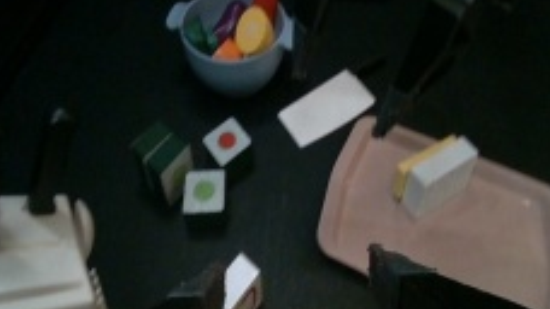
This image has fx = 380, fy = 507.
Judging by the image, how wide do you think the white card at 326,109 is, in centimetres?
5
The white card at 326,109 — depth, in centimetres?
42
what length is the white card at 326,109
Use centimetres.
10
